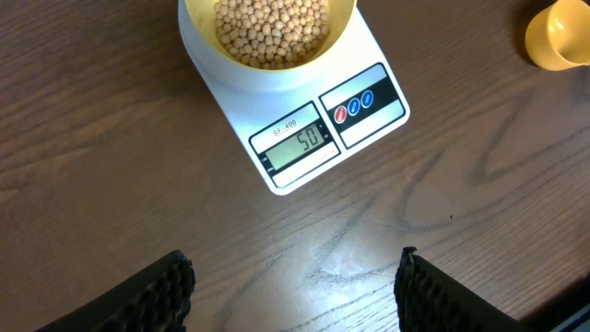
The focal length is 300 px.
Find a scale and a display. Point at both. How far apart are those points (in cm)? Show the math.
Scale: at (308, 114), depth ≈ 26.8 cm
Display: at (306, 139), depth ≈ 27.1 cm
Gap across the image ≈ 2.2 cm
Depth gap = 27.1 − 26.8 = 0.3 cm
Total distance = √(gap across the image² + depth gap²) = √(2.2² + 0.3²) = 2.2 cm
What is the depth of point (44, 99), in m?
0.27
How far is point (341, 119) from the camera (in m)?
0.27
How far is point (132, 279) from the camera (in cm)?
7.3
